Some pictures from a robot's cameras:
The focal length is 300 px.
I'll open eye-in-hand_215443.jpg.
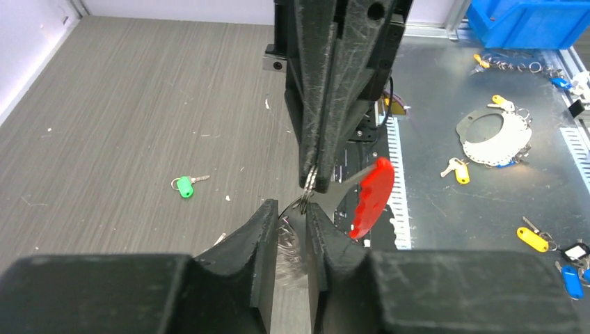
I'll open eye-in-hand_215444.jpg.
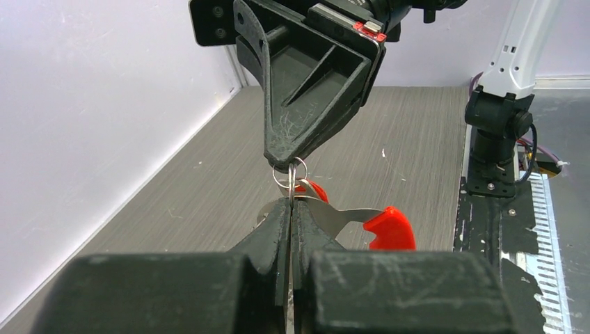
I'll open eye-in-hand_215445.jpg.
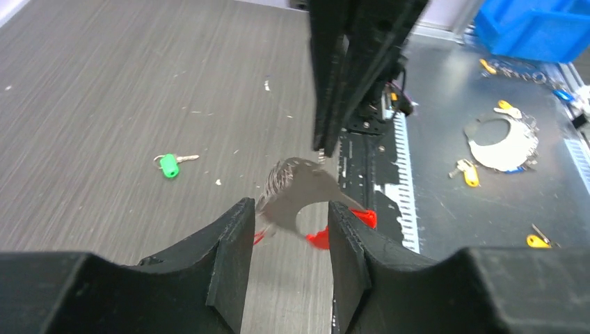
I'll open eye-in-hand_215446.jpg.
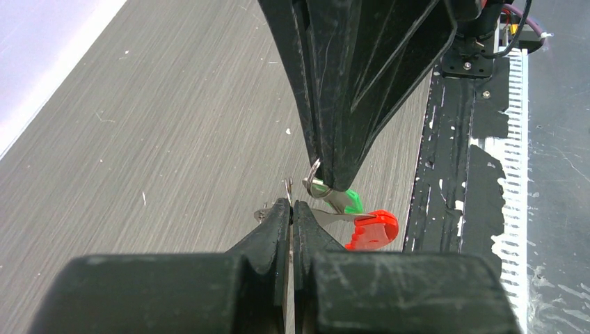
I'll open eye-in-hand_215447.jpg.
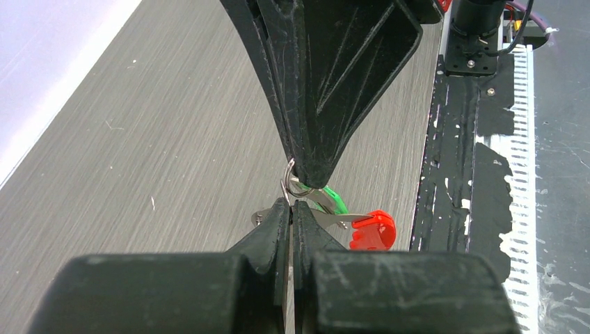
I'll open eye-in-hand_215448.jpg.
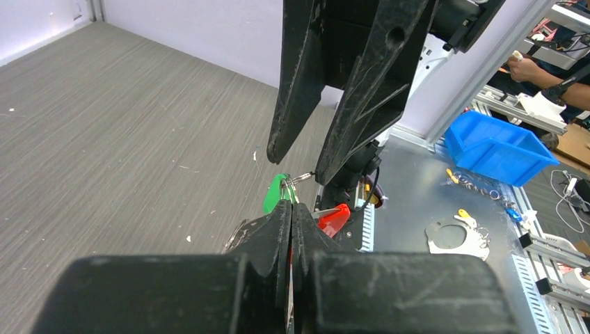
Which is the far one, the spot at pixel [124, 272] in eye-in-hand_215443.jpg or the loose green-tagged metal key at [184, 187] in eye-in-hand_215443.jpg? the loose green-tagged metal key at [184, 187] in eye-in-hand_215443.jpg
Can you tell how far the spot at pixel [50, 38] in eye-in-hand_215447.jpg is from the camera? 61.0 centimeters
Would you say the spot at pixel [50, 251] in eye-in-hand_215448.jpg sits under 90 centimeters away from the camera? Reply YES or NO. YES
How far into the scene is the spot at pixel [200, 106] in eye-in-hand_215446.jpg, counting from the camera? 51.9 centimeters
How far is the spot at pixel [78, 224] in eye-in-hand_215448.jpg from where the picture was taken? 45.1 centimeters
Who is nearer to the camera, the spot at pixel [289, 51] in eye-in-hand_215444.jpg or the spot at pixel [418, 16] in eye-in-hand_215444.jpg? the spot at pixel [289, 51] in eye-in-hand_215444.jpg
